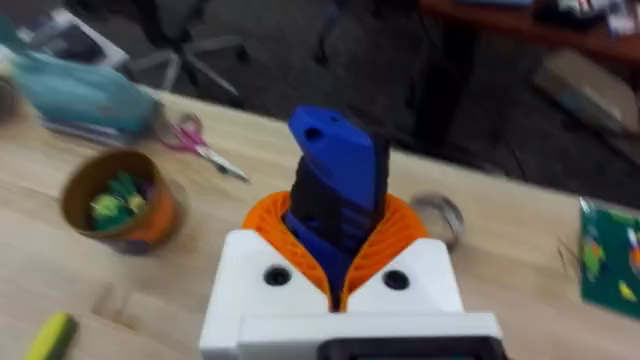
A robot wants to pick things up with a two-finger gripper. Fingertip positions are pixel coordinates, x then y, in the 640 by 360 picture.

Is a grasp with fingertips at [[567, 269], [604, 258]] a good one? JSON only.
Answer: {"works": true}

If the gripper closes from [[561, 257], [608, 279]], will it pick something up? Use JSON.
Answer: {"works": true}

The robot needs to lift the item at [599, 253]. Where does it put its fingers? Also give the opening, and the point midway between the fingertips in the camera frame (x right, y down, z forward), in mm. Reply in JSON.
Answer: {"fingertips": [[568, 253], [602, 265]], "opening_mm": 48, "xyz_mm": [392, 127, 547]}

